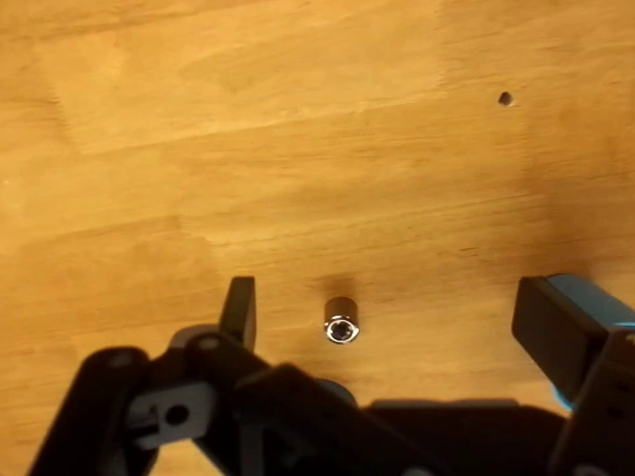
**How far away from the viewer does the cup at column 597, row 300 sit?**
32.8 centimeters

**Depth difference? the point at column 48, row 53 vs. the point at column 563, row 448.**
24.8 centimeters

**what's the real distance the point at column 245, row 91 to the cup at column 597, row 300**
27.4 centimeters

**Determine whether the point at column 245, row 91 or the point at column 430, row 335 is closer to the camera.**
the point at column 245, row 91

